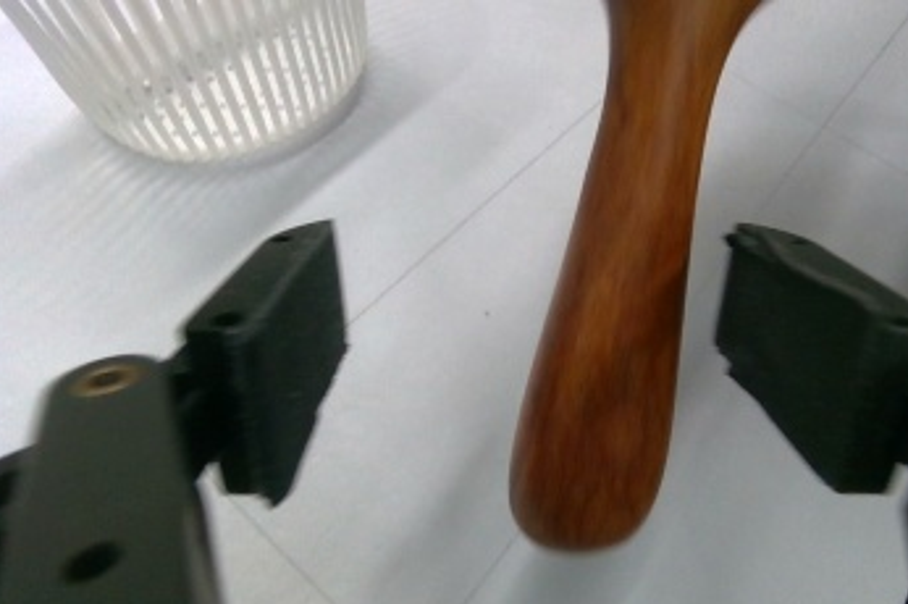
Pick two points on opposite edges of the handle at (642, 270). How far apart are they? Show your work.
Real span ≈ 2.2 cm
Edges: (566, 255), (684, 279)
Span in the image = √((684 - 566)² + (279 - 255)²) = 120 px
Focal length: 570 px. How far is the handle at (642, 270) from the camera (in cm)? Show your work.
Distance from the camera = focal length · real span / span in the image = 570 · 2.2 / 120 = 10.4 cm
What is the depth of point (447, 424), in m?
0.20
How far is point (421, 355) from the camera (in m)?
0.21
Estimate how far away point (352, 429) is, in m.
0.19
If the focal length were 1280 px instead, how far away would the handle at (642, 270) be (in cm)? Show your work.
Distance from the camera = focal length · real span / span in the image = 1280 · 2.2 / 120 = 23.5 cm
